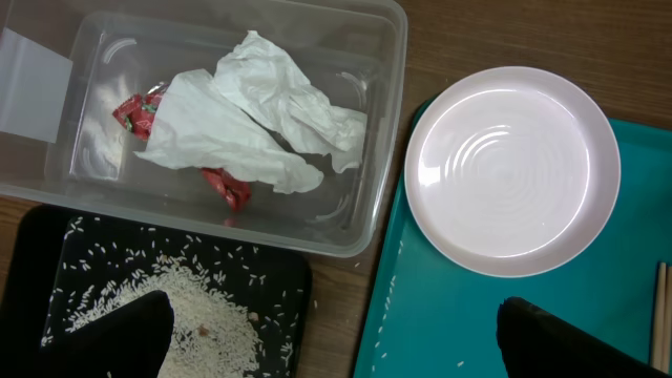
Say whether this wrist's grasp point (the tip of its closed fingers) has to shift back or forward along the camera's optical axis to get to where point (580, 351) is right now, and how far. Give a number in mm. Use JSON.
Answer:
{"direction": "back", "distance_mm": 30}

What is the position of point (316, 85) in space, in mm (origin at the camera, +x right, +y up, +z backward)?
(-21, 105, -341)

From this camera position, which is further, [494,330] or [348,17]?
[494,330]

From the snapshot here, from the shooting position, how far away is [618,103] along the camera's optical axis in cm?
33.1

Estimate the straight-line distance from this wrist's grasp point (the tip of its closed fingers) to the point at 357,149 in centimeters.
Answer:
23.0

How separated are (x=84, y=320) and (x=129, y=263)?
7.1cm

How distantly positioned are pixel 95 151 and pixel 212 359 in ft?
0.784

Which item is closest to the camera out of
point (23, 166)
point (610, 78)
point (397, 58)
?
point (397, 58)

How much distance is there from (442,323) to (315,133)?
214 millimetres

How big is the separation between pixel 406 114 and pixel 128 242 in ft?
0.999

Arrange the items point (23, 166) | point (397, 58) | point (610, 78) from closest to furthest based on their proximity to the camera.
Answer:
point (397, 58) → point (23, 166) → point (610, 78)

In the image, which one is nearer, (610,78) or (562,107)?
(562,107)

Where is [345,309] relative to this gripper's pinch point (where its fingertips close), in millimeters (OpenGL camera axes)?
(9, -81, -233)

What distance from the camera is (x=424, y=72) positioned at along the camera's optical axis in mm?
341

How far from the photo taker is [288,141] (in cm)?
30.7

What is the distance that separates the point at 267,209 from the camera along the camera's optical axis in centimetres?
33.5

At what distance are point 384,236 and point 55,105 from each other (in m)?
0.331

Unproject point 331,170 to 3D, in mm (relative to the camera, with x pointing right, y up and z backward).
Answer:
(-6, 19, -333)

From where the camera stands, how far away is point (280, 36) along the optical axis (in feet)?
1.060

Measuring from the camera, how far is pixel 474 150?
322 mm

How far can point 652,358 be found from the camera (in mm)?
310

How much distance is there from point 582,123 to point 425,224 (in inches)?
6.61

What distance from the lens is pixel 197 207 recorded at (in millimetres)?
336

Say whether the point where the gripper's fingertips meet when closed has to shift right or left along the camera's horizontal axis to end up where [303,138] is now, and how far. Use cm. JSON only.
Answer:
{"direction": "left", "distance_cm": 2.9}

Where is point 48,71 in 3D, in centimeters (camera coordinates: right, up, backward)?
(-25.9, 10.6, -30.3)

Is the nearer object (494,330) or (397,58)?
(397,58)

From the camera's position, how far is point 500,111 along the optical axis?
31.9 centimetres
